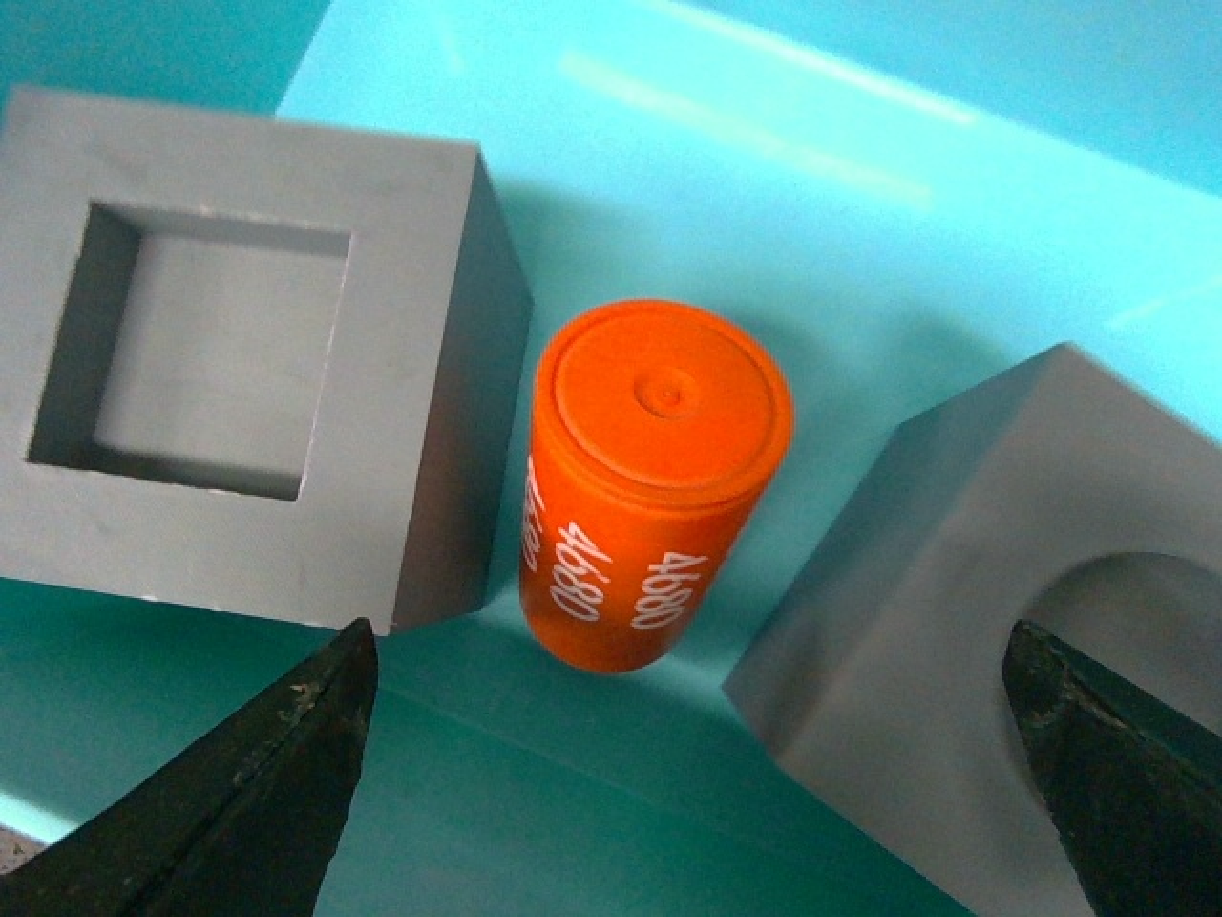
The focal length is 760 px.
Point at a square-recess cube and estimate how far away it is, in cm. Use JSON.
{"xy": [264, 319], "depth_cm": 14.2}
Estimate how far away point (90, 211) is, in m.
0.134
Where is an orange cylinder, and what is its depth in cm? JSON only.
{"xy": [663, 409], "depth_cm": 11.2}
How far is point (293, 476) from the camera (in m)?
0.136
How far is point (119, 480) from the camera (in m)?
0.128
